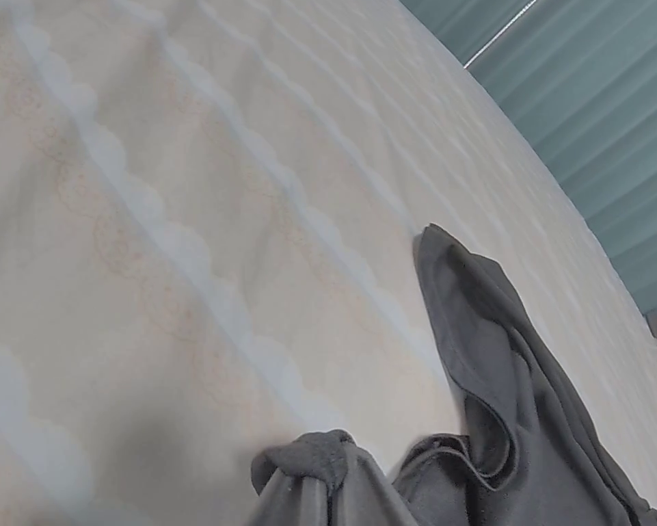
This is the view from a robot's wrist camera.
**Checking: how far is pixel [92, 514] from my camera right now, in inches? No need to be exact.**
3

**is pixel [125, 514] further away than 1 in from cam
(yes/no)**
Yes.

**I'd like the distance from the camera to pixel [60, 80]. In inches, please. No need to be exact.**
5

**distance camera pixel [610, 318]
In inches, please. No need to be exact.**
22

